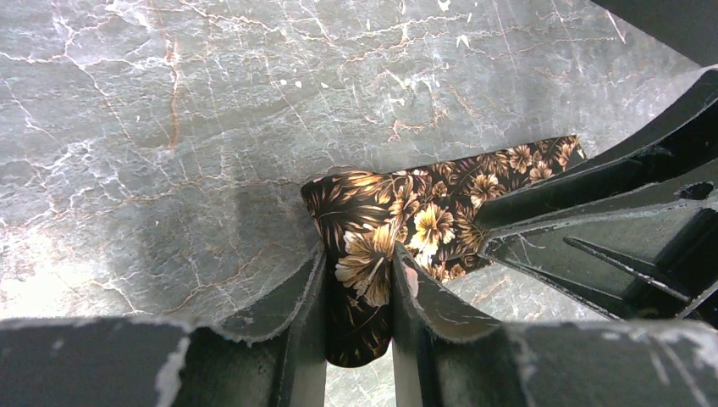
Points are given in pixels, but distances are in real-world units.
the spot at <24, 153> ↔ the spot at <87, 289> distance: 4.8 centimeters
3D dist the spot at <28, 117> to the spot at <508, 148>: 23.7 centimeters
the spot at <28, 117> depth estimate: 11.8 centimeters
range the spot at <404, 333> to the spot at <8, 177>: 13.1 centimeters
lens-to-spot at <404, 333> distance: 8.7 centimeters
